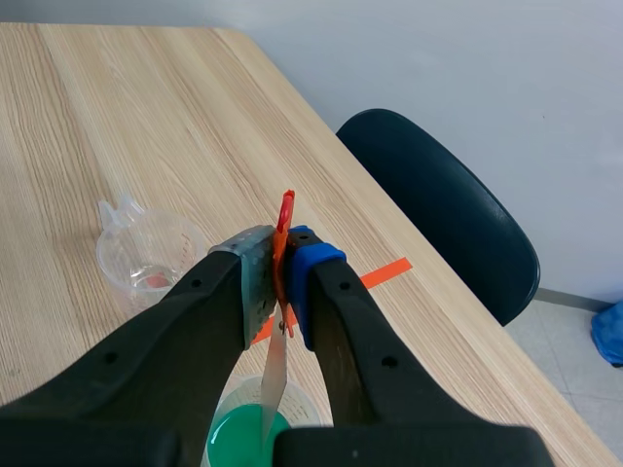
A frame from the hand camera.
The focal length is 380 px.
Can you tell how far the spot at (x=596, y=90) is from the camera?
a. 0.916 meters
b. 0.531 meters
a. 0.916 meters

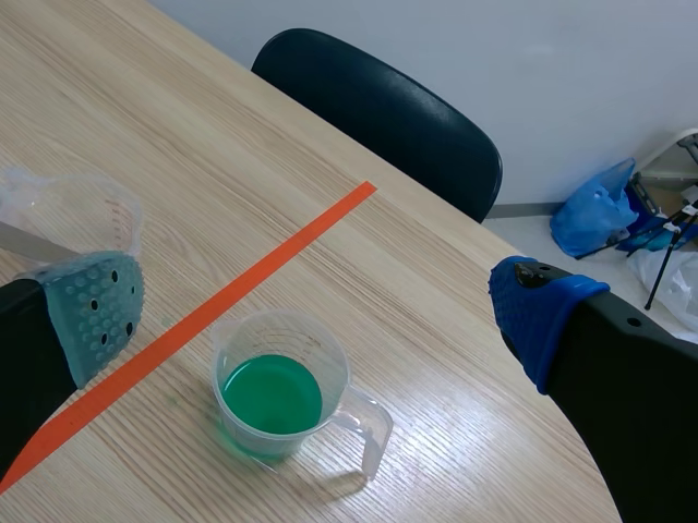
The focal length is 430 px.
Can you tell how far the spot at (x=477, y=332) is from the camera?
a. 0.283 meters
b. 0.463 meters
b. 0.463 meters

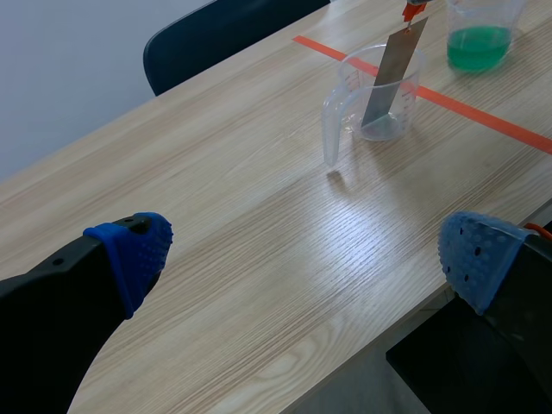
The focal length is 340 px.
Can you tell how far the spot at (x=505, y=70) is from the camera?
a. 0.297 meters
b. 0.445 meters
b. 0.445 meters

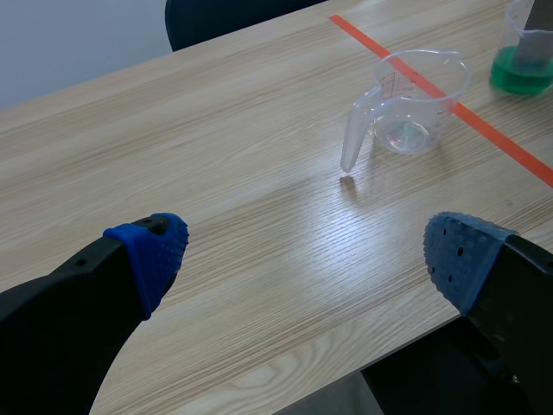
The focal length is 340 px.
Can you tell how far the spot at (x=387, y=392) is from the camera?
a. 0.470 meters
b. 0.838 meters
a. 0.470 meters

